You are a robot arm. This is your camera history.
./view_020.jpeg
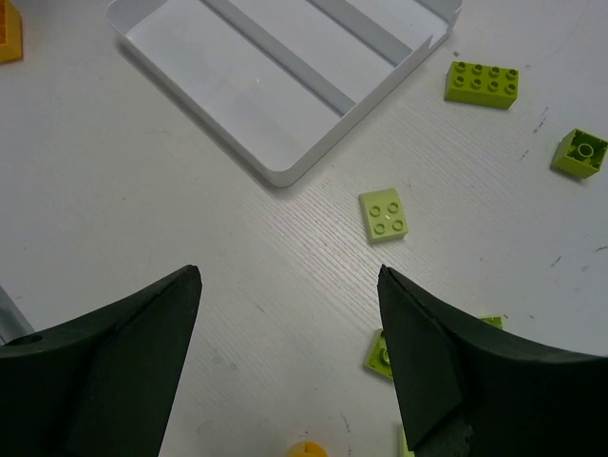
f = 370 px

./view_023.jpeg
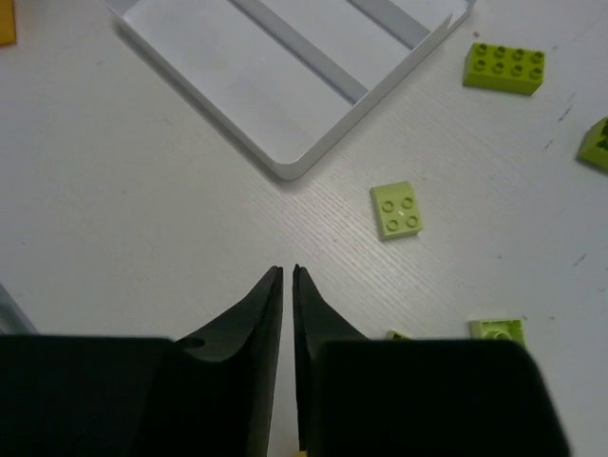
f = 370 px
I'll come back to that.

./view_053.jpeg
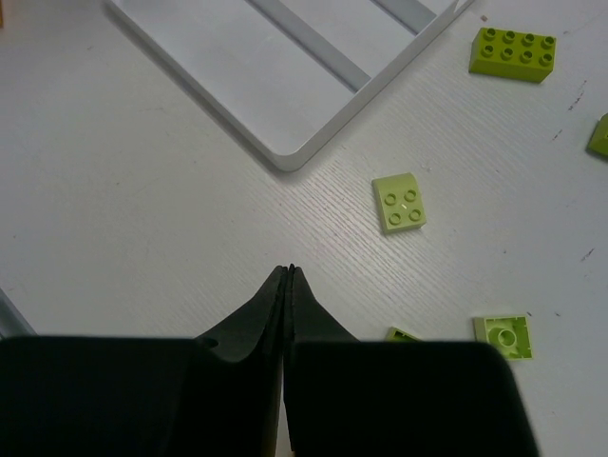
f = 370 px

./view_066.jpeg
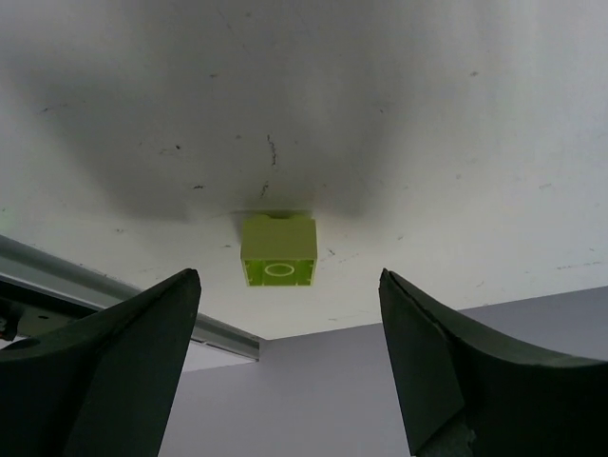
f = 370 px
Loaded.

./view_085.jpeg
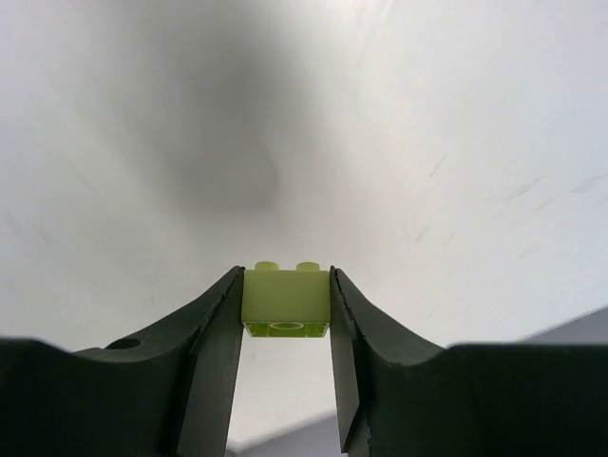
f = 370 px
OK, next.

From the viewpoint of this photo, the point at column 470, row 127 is 208 millimetres away.
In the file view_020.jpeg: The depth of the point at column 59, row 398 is 64 millimetres.
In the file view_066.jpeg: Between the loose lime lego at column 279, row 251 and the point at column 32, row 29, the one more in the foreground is the point at column 32, row 29.
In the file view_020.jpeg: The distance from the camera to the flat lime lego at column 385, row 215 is 322 millimetres.
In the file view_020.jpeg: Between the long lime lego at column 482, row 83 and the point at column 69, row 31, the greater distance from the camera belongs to the point at column 69, row 31.
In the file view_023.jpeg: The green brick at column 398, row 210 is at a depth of 304 millimetres.
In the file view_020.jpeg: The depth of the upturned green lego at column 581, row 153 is 328 millimetres.
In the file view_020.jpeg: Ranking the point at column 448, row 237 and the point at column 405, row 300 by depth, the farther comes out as the point at column 448, row 237.
